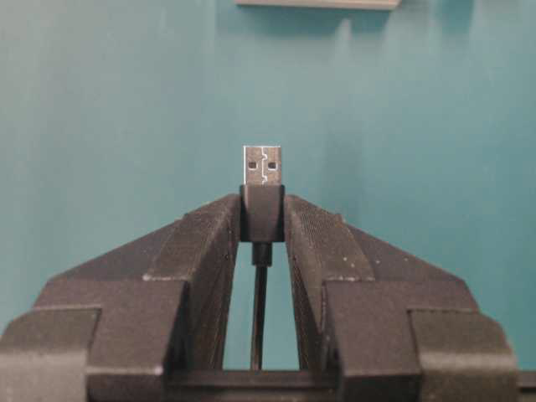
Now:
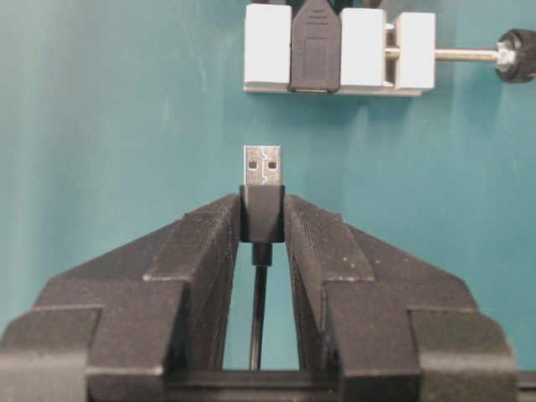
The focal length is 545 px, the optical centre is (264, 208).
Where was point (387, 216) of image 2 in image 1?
[373, 121]
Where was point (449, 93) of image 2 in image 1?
[426, 12]
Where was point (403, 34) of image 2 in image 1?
out of view
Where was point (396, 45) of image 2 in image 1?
out of view
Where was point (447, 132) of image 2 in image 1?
[426, 46]
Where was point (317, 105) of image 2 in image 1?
[306, 21]
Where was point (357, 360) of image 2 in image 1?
on the gripper
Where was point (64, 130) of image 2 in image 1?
[75, 39]
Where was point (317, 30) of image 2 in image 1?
out of view
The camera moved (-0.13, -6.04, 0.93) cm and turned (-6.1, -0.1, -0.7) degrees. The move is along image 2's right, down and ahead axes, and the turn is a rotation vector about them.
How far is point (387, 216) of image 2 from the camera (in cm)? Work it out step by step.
Match in image 1: (373, 121)
Lens distortion: small
With the camera's turn undone = (373, 121) rotated by (6.1, 0.1, 0.7) degrees = (378, 62)
Parallax in y = 62 - 216 = -154 px
Pixels from centre = 62 - 208 = -146 px
Depth = (focal length × move down - pixels from centre × move ahead) / parallax = (545 × (-6.04) - (-146) × 0.93) / (-154) = (-3291.8 - (-135.78)) / (-154) = -3156.02 / (-154) = 20.5 cm
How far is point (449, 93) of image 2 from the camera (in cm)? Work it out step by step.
Match in image 1: (426, 12)
Lens distortion: small
With the camera's turn undone = (426, 12) rotated by (6.1, 0.1, 0.7) degrees = (437, -54)
Parallax in y = -54 - 93 = -147 px
Pixels from centre = -54 - 208 = -262 px
Depth = (focal length × move down - pixels from centre × move ahead) / parallax = (545 × (-6.04) - (-262) × 0.93) / (-147) = (-3291.8 - (-243.66)) / (-147) = -3048.14 / (-147) = 20.7 cm
